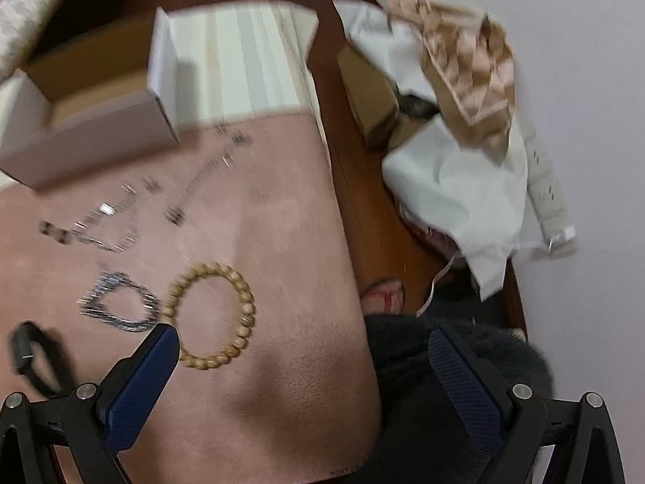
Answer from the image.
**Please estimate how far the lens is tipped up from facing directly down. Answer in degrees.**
About 17 deg.

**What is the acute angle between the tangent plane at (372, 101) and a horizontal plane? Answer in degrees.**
About 72 deg.

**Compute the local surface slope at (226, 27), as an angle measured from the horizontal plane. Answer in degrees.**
About 0 deg.

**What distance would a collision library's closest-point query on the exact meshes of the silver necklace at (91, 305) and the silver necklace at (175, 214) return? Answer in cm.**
About 5.7 centimetres.

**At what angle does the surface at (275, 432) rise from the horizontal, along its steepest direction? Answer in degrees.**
About 0 deg.

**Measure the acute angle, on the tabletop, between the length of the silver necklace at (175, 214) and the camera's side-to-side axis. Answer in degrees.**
About 56 deg.

